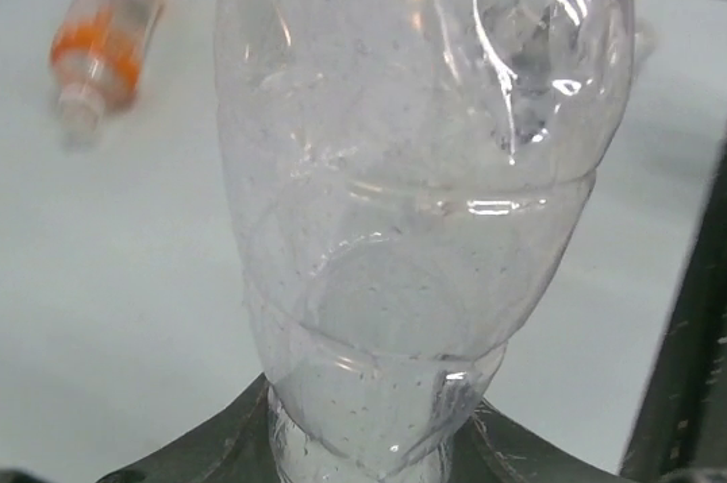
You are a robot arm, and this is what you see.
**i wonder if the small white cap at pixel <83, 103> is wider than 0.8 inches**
Yes

